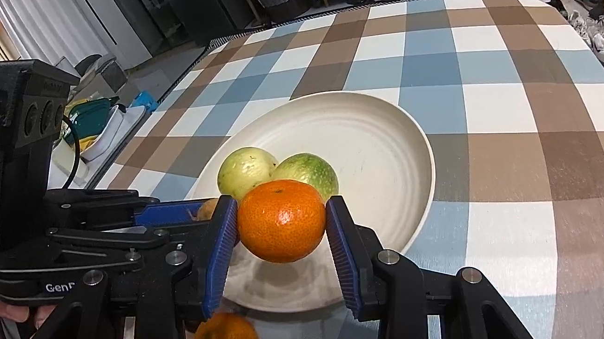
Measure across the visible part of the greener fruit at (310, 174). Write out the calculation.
True span ≈ 4.0 cm
Edge pixels: (282, 162), (338, 186)
Span in pixels = sqrt((338 - 282)^2 + (186 - 162)^2) = 61 px
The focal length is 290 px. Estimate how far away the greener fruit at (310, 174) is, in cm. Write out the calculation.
Depth = focal length * true span / span in pixels = 290 * 4.0 / 61 = 19.0 cm
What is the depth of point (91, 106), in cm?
79.0
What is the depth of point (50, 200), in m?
0.13
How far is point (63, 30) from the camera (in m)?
2.53
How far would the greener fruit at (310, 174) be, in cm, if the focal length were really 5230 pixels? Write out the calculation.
Depth = focal length * true span / span in pixels = 5230 * 4.0 / 61 = 343.0 cm
